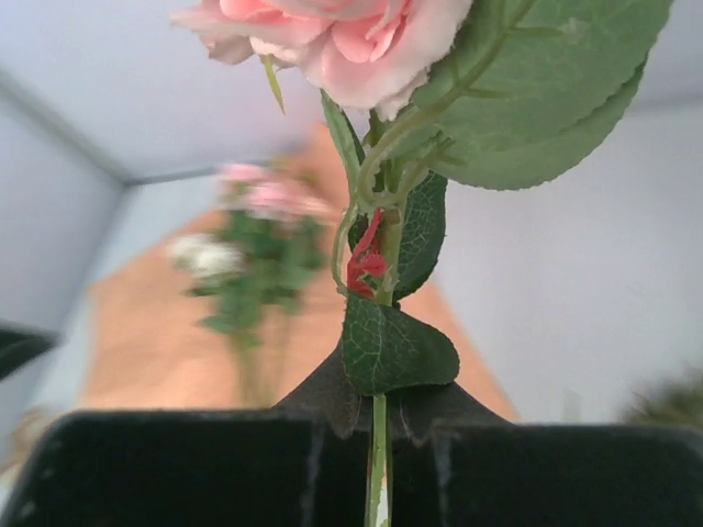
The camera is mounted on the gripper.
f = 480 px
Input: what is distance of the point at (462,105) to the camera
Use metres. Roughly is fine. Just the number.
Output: 0.09
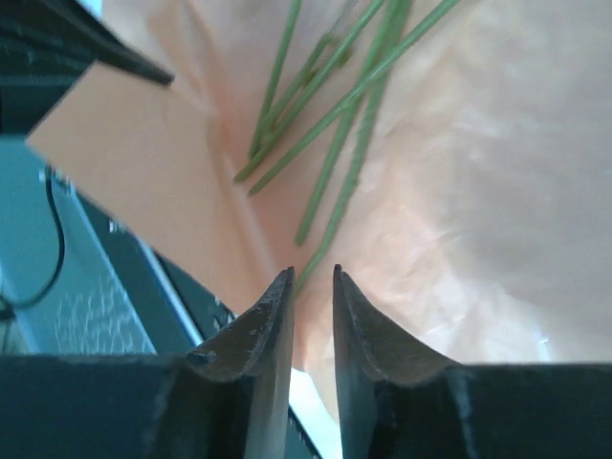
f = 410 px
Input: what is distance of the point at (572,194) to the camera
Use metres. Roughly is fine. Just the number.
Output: 0.15
